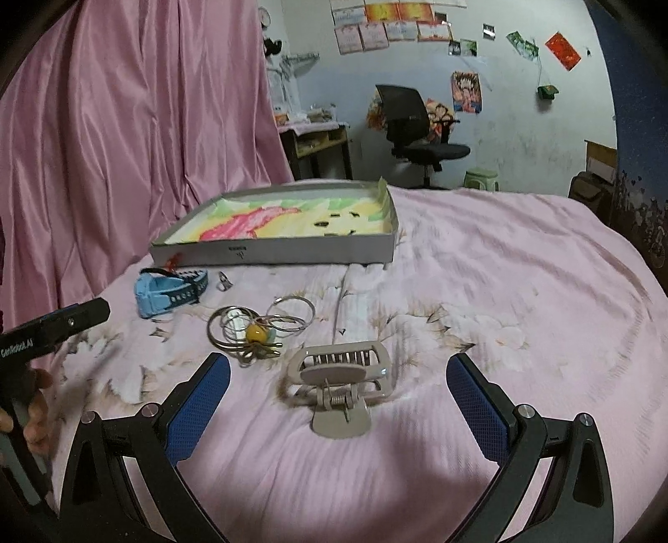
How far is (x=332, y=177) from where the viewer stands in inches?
84.38

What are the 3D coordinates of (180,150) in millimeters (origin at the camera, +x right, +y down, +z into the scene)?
(-605, -514, 771)

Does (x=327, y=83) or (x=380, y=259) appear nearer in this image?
(x=380, y=259)

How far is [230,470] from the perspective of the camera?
3.97 inches

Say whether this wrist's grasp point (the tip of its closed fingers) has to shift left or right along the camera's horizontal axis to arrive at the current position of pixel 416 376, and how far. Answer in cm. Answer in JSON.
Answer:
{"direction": "right", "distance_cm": 5.1}

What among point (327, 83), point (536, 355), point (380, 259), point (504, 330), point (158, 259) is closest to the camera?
point (536, 355)

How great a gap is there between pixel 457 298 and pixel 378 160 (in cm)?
206.2

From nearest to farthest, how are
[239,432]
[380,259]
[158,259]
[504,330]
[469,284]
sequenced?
[239,432], [504,330], [469,284], [380,259], [158,259]

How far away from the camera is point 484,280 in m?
0.237

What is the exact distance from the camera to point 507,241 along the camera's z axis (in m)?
0.289

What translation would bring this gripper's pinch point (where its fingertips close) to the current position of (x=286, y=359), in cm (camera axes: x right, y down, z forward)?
(-3.8, 2.1, 5.4)

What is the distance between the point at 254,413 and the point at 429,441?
105mm

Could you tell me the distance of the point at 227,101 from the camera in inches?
34.74

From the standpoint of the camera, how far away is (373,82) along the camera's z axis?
1596 mm

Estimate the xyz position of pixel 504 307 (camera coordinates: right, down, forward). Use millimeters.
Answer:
(157, 24, 201)

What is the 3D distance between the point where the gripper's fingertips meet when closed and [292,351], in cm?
6.9

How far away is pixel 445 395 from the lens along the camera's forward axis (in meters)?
0.137

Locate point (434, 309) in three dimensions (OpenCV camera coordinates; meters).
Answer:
(0.083, 0.023, 0.204)

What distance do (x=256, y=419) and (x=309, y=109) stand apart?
233.6 cm

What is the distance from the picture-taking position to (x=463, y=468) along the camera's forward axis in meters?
0.090

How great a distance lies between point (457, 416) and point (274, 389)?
0.120 m

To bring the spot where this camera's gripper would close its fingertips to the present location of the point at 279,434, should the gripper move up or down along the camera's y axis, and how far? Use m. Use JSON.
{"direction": "down", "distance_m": 0.051}

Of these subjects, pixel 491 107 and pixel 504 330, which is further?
pixel 491 107

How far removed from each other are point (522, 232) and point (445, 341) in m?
0.271

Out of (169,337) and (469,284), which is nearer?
(169,337)

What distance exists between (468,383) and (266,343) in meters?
0.149

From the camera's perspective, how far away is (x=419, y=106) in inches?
61.01
